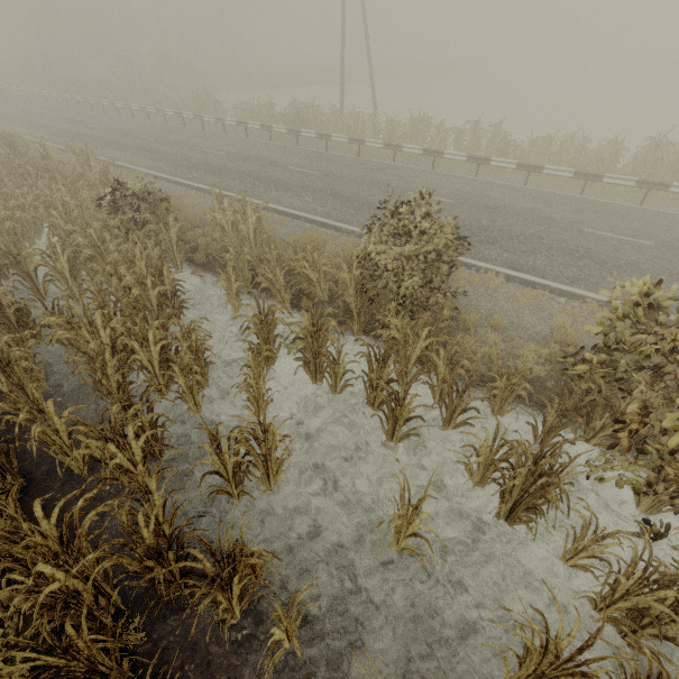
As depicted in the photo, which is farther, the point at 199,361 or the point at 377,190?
the point at 377,190

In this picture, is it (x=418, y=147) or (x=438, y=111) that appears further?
(x=438, y=111)

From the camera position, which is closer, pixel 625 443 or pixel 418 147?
pixel 625 443

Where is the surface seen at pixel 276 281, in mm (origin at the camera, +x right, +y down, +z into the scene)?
(-1389, -1282, 7922)

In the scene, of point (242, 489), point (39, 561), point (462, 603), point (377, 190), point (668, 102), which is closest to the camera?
point (39, 561)

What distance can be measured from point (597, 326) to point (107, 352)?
7531 millimetres

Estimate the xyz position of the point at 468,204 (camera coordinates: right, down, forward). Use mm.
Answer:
(4453, -4648, 12550)

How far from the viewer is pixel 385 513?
5086 mm

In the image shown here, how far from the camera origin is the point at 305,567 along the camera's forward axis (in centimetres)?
451

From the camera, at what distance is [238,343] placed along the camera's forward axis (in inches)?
309

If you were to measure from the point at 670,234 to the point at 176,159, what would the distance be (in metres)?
19.5

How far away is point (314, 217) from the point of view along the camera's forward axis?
12.1 meters

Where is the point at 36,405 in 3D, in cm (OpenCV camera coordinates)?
(-377, 82, 441)

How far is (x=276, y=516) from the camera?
4.99 metres

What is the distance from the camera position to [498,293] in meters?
8.82

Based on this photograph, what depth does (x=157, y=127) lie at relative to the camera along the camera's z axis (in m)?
23.2

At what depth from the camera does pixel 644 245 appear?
10.2m

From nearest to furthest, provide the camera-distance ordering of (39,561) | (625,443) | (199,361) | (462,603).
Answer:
(39,561)
(625,443)
(462,603)
(199,361)

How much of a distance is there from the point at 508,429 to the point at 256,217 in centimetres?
773

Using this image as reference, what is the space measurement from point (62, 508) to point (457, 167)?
18364 mm

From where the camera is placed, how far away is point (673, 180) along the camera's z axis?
13308 mm

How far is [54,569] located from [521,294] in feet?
30.9
